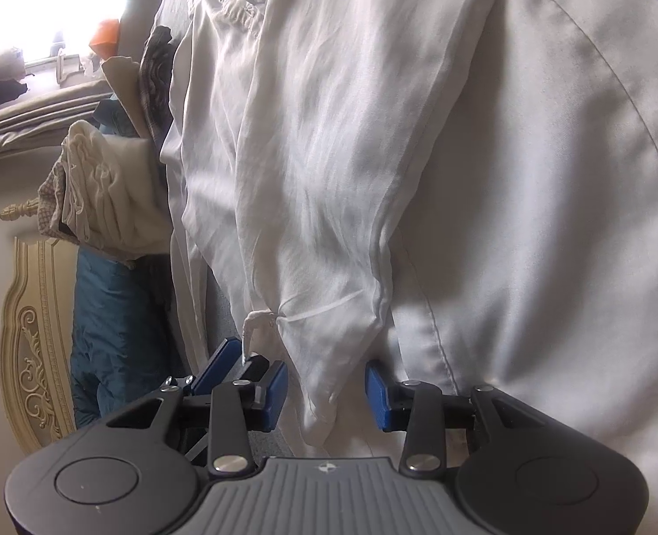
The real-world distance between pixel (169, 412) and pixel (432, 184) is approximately 10 cm.
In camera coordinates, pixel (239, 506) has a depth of 4 cm.
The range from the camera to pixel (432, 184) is 10 cm.
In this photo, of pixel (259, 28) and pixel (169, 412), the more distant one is pixel (259, 28).
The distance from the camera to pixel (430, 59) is 8 cm.
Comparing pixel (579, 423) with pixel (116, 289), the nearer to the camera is pixel (579, 423).
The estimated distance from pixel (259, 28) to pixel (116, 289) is 80 cm.
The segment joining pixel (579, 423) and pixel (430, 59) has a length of 12 cm.
